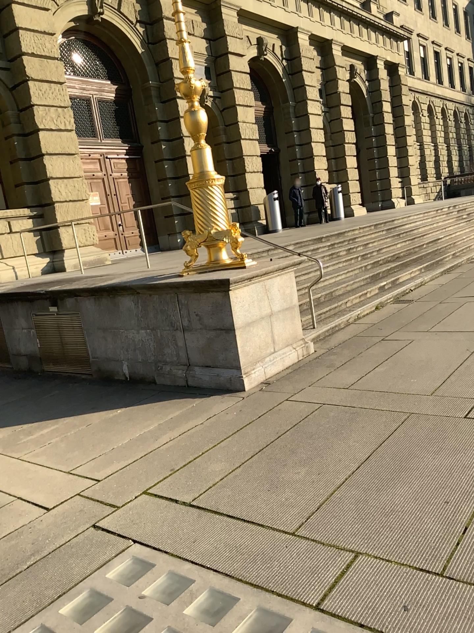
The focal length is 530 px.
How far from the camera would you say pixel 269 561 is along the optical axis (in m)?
2.46

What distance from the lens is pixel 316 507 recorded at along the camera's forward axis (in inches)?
112

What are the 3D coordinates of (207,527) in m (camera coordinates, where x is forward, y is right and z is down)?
(2.83, -0.15, 1.17)

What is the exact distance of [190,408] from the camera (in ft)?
15.7

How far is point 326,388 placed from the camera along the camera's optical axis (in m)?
4.72

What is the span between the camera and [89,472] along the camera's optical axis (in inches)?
147

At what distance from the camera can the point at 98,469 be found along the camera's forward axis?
3.76 m

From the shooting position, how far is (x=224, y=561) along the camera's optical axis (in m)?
2.53

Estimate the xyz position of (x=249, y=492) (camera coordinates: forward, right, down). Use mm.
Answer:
(3125, 80, 1084)

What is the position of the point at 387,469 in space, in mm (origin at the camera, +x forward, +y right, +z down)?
(3100, 895, 944)

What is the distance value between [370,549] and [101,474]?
200cm

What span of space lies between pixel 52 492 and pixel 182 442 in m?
1.00

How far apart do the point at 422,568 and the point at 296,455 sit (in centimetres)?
136

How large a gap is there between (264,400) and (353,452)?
1.35 m

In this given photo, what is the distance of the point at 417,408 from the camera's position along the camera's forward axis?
399 centimetres

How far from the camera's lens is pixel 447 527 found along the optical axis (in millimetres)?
2475
